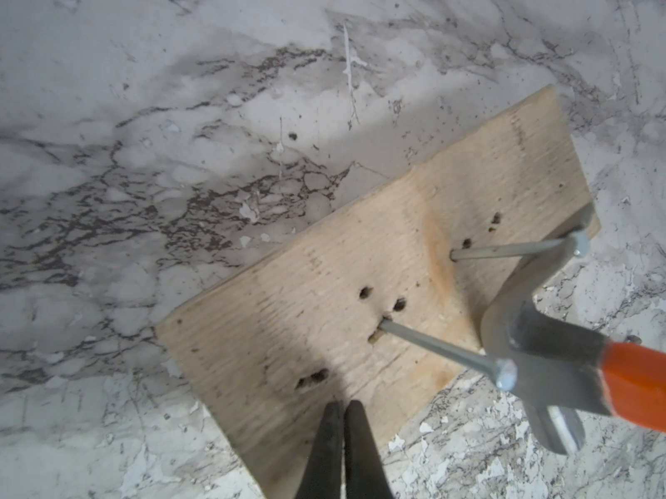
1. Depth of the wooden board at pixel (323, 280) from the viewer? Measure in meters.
0.093 meters
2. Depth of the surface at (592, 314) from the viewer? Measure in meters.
0.200 meters
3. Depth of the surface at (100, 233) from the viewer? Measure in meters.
0.105 meters
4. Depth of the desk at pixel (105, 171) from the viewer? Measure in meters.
0.106 meters
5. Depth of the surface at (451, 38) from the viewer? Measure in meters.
0.158 meters
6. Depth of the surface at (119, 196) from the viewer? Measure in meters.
0.107 meters
